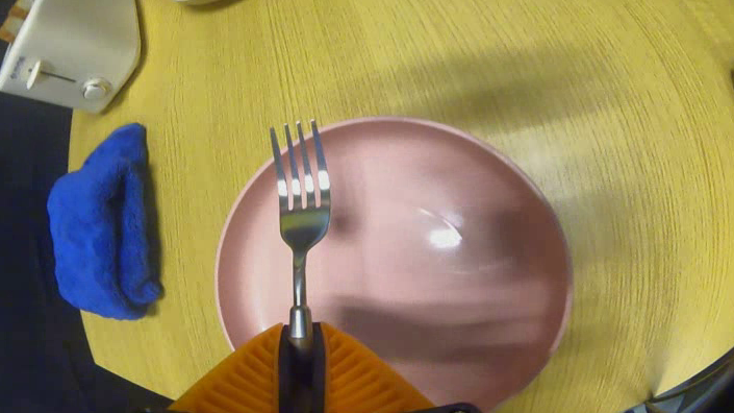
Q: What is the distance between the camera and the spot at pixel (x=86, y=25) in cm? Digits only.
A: 18.3
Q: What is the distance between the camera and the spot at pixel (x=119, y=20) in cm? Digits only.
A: 22.5
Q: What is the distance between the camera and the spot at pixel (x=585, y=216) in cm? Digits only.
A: 13.7
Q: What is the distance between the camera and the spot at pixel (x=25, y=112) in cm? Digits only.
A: 32.2
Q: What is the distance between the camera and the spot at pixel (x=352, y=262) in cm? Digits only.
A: 16.6
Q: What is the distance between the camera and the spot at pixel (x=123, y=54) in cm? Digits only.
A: 22.6
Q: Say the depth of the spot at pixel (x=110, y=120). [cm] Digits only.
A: 26.1
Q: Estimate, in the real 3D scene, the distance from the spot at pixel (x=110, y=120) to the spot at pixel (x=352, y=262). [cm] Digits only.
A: 29.4
